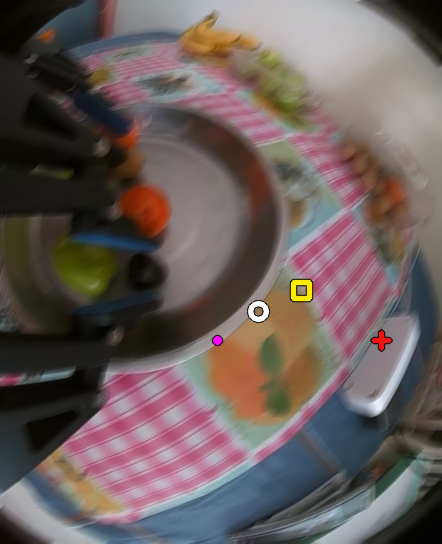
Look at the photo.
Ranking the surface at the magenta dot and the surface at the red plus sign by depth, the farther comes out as the surface at the red plus sign.
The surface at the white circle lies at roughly 15.7 centimetres from the camera.
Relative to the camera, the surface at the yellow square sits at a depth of 16.9 centimetres.
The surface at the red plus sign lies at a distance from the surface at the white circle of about 15.7 centimetres.
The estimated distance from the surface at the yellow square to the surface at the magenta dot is 9.7 centimetres.
